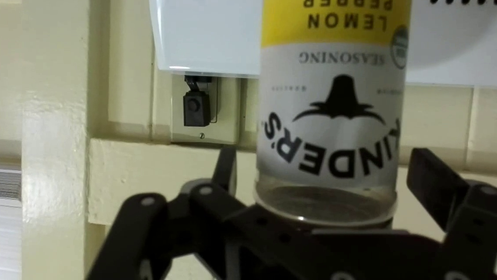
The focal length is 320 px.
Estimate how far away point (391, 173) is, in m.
0.131
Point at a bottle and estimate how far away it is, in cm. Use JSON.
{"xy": [334, 109], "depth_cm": 12.2}
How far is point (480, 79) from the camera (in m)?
0.262
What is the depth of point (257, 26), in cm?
27.0
